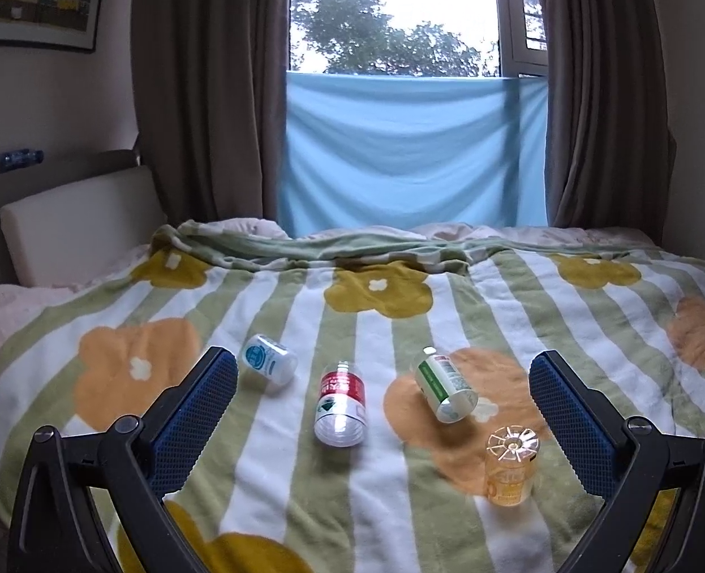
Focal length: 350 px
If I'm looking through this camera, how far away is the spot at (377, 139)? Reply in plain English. The spot at (377, 139) has a depth from the camera of 48.9 in.
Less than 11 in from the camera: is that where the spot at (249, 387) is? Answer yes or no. No
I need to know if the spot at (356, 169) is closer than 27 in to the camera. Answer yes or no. No
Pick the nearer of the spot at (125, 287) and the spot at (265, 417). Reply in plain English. From the camera's viewpoint, the closer of the spot at (125, 287) and the spot at (265, 417) is the spot at (265, 417).
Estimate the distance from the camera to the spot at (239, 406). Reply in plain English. The distance between the lens and the spot at (239, 406) is 19.4 in.
